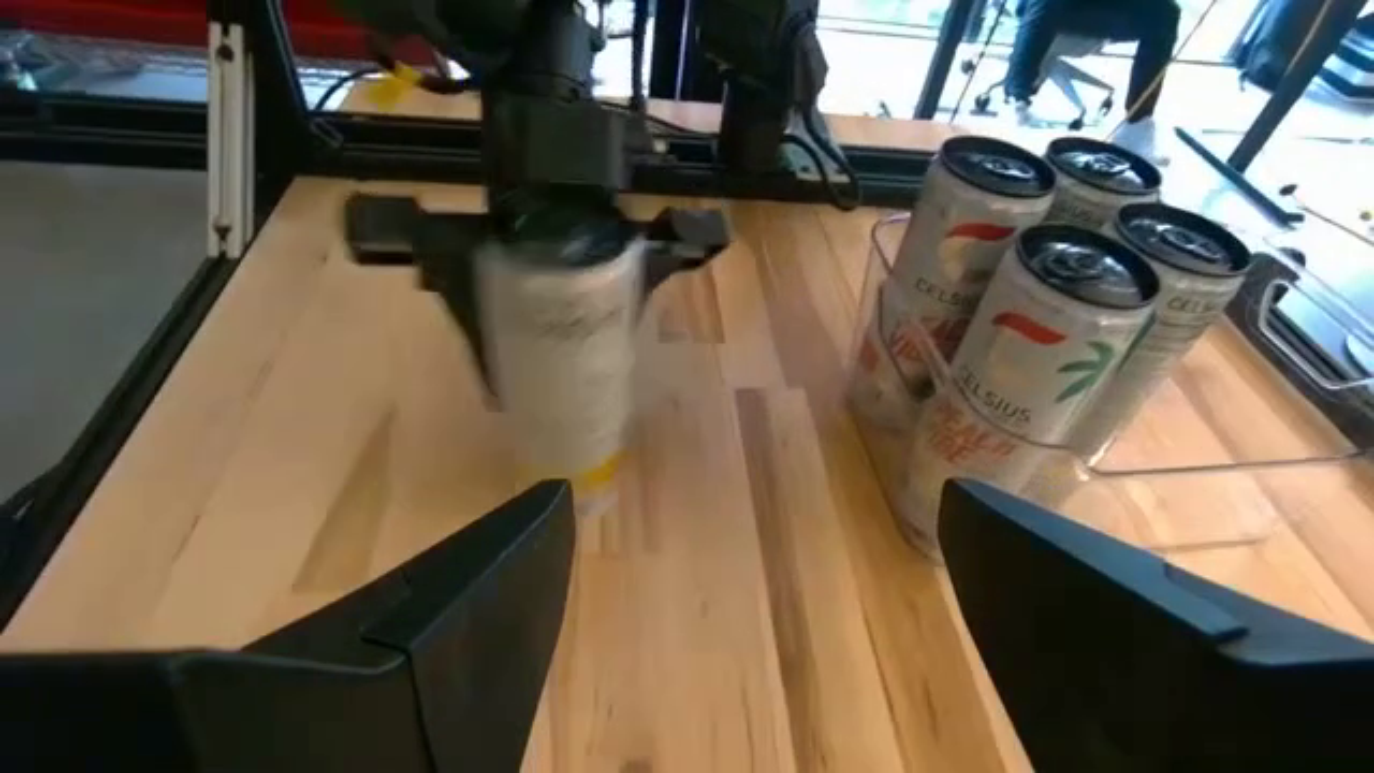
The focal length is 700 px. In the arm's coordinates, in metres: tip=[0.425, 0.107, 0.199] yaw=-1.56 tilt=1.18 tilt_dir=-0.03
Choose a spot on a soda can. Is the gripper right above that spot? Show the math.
Soda can: at (990, 183)
Going straight down, the gripper lands: below the image
Gap right in the image ~ 0.121 m
Gap up in the image ~ 0.222 m
Image right, in the arm's axes = (cos(yaw), sin(yaw)) = (cos(-1.56), sin(-1.56)) = (0.011, -1.000)
Image up, in the arm's axes = (-sin(yaw), cos(yaw)) = (1.000, 0.011)
Move = gap right * image right + gap up * image up = 0.121 * (0.011, -1.000) + 0.222 * (1.000, 0.011) = (0.223, -0.119) m
Target = tip + move = (0.425, 0.107) + (0.223, -0.119) = (0.648, -0.012) m
Distance to move = sqrt(0.223**2 + (-0.119)**2) = 0.253 m
Lined up (within 0.02 m)? 0.253 >= 0.02, so no
